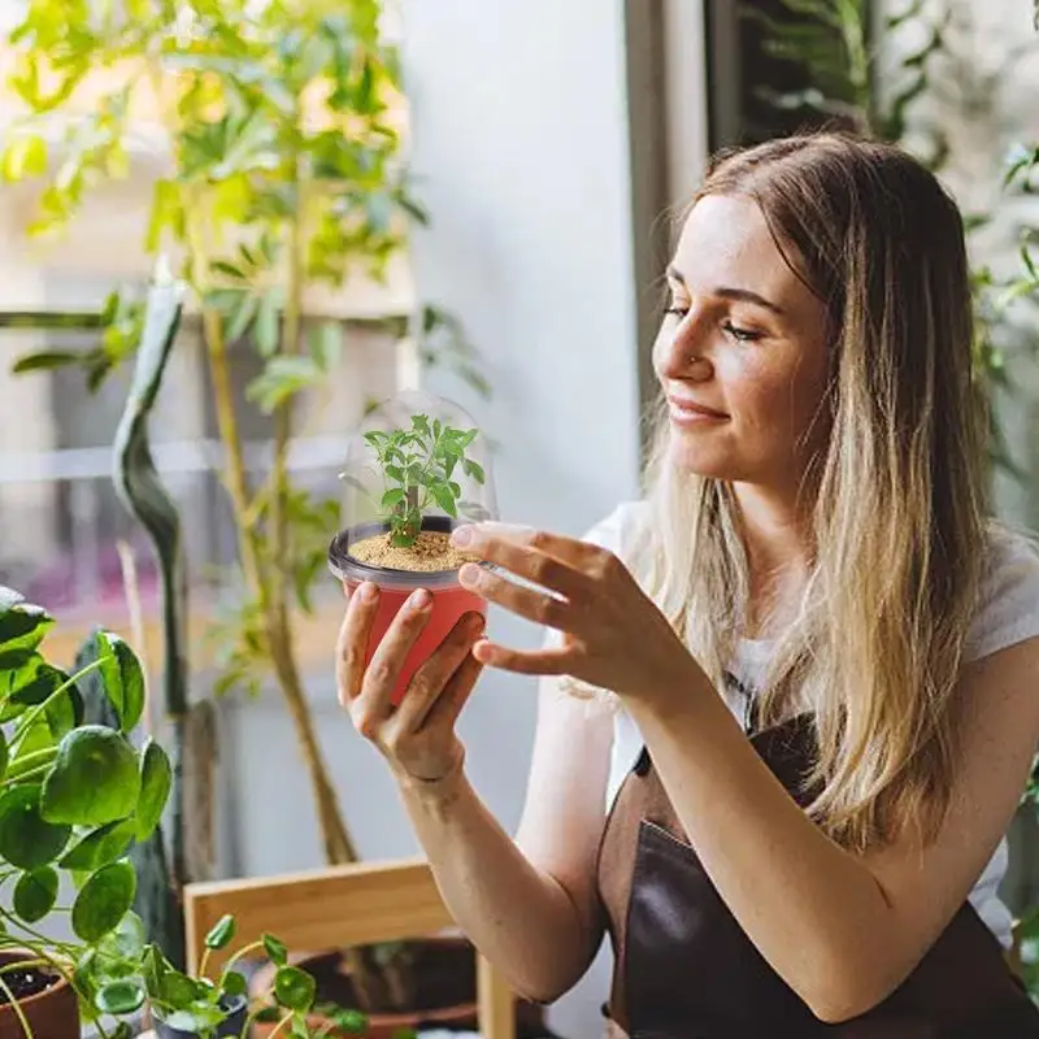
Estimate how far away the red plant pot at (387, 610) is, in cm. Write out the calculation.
Edge pixels: (335, 535), (399, 702)
Physical span ≈ 10.8 cm
Apparent span = √((399 − 335)² + (702 − 535)²) = 179 px
Focal length ≈ 1640 px
Distance = focal length × physical span / apparent span = 1640 × 10.8 / 179 = 98.9 cm
